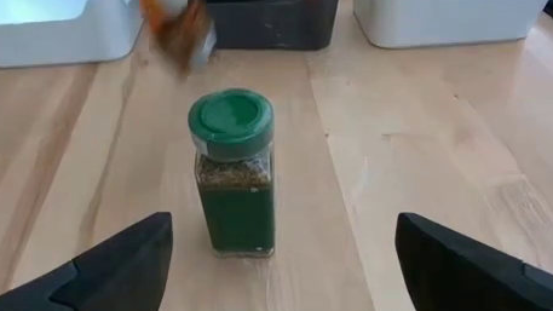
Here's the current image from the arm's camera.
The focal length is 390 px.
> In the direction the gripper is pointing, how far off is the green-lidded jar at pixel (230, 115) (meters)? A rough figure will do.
The green-lidded jar at pixel (230, 115): 0.10 m.
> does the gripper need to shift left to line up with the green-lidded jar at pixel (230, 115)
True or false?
true
